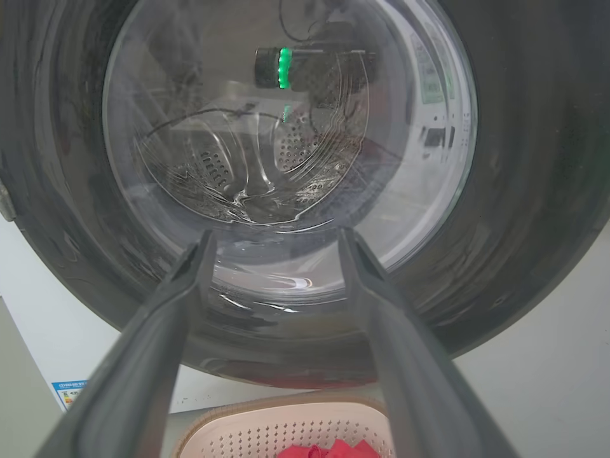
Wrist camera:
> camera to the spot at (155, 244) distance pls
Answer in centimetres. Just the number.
32.8
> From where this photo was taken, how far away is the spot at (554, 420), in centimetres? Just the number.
60.3
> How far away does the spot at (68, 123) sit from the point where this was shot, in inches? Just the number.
9.7
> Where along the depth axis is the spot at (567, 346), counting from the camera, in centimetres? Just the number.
76.0
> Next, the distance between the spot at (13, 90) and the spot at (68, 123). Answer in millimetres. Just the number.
43
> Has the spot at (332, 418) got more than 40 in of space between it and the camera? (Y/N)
N
